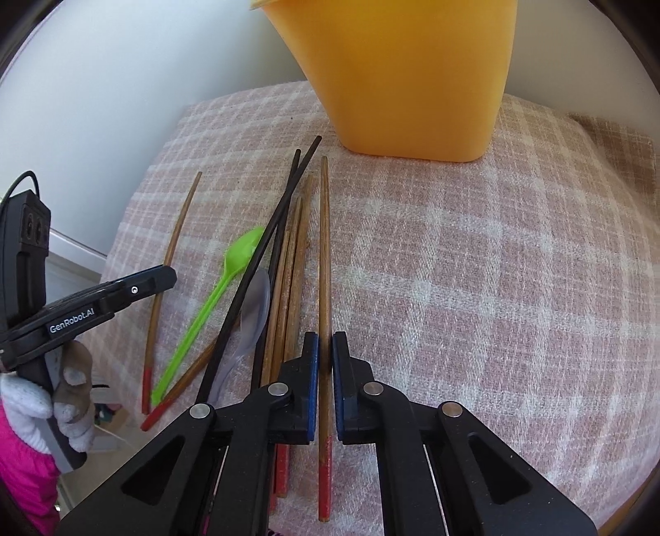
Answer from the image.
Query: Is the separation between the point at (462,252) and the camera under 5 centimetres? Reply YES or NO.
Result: NO
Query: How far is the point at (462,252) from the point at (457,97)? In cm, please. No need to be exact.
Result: 9 centimetres
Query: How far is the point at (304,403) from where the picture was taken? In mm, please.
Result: 74 millimetres
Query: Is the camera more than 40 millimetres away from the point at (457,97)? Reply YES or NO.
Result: YES
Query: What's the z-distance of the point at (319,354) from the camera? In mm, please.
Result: 113 millimetres
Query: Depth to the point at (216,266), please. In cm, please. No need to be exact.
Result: 18 centimetres
